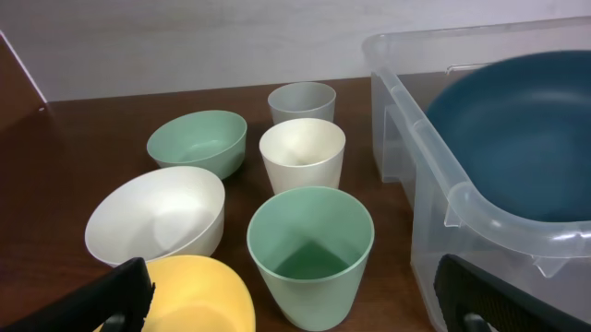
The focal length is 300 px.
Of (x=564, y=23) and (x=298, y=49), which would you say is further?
(x=298, y=49)

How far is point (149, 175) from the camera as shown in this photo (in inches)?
12.08

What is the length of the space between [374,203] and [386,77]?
0.137 meters

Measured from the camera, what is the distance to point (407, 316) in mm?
217

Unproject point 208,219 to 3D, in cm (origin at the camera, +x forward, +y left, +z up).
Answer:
(30.7, 9.1, -5.4)

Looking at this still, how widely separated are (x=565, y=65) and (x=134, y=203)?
403 millimetres

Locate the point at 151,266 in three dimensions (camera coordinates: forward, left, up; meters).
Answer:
(0.211, 0.103, -0.071)

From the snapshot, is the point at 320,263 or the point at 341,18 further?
the point at 341,18

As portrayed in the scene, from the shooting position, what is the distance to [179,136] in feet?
1.328

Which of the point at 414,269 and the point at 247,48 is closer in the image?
the point at 414,269

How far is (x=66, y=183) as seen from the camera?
39.1cm

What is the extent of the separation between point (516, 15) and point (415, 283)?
530 mm

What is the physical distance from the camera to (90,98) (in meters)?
0.623

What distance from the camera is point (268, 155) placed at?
27.5cm

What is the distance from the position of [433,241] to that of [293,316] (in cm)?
10.9

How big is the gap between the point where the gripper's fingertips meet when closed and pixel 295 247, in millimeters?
147

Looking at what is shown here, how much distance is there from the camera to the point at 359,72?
22.79 inches

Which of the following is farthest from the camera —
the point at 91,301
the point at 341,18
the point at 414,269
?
the point at 341,18

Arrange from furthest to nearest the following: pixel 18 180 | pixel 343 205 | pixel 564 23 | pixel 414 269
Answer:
pixel 18 180
pixel 564 23
pixel 414 269
pixel 343 205

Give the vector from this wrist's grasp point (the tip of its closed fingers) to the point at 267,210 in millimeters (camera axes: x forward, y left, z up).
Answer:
(108, 19, 4)

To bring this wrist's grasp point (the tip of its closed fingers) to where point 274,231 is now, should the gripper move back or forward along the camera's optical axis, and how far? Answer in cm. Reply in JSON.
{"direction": "forward", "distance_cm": 12.2}

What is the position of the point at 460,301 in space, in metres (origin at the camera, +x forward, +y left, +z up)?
(0.083, -0.045, -0.037)

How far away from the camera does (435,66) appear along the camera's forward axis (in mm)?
318

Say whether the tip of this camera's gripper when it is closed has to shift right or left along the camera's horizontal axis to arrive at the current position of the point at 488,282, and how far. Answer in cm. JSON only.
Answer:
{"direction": "right", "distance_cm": 4.8}

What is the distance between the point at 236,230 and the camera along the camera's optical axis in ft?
0.982

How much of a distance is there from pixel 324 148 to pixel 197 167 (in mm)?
134

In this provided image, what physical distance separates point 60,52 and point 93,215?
1.598 feet
